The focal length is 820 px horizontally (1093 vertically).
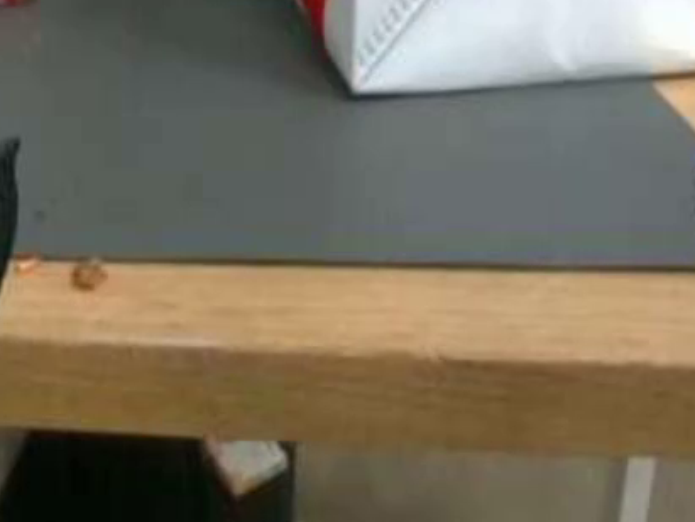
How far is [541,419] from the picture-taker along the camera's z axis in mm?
210

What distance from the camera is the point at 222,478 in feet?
4.272

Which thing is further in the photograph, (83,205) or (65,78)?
(65,78)

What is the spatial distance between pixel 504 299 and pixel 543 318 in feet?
0.038

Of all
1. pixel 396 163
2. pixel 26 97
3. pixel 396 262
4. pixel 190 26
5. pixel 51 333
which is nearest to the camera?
pixel 51 333

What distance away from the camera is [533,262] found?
0.241 metres

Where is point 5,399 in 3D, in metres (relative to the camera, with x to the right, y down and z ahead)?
(-0.089, 0.027, 0.214)

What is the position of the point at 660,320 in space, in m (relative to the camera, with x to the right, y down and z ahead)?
(0.080, 0.011, 0.222)

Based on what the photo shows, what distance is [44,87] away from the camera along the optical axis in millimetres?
354

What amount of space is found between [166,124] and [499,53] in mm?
144

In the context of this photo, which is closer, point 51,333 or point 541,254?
point 51,333

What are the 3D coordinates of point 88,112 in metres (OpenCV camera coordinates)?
(-0.107, -0.046, 0.332)

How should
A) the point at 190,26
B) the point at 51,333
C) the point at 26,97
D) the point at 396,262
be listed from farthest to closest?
1. the point at 190,26
2. the point at 26,97
3. the point at 396,262
4. the point at 51,333

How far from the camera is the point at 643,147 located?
12.26 inches

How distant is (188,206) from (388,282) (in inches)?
2.84

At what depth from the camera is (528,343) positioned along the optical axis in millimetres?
212

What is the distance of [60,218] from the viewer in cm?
25.7

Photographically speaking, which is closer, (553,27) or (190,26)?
(553,27)

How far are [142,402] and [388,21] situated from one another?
17.5 centimetres

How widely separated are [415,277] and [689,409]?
0.237ft

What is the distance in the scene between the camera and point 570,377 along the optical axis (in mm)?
207

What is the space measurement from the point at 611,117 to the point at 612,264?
10.6 cm

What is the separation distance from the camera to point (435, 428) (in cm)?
21.2
